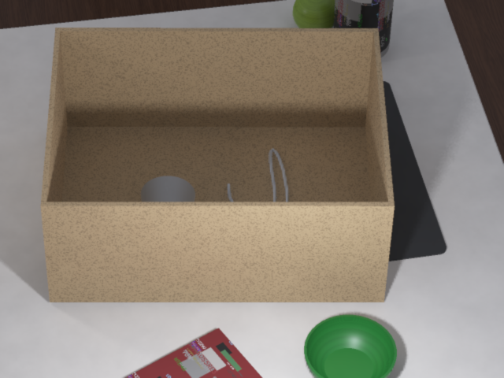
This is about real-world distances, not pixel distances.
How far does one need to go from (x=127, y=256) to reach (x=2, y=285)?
179mm

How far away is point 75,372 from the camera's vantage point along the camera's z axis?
7.201 ft

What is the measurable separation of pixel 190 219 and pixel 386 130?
261 mm

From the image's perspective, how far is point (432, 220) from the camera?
236.5 centimetres

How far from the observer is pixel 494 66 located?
353.3 cm

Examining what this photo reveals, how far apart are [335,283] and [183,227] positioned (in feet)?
0.67

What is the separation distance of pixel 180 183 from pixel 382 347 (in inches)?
12.73

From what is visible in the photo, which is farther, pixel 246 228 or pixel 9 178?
pixel 9 178

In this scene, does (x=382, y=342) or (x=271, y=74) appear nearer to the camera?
(x=382, y=342)

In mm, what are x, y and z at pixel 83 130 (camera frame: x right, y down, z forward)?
(-218, -76, 2458)

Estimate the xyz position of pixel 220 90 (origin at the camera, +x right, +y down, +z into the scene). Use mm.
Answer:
(-40, -125, 2419)

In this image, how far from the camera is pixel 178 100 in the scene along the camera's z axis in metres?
2.43

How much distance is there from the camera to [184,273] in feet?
7.31

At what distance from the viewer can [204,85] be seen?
2.41m

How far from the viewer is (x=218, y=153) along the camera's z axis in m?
2.43

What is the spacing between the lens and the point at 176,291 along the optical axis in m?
2.25

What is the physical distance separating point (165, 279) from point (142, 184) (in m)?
0.20

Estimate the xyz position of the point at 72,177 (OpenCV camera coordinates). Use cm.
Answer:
(-22.8, -1.4, 240.0)

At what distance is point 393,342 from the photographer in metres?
2.19

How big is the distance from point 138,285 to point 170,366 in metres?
0.11
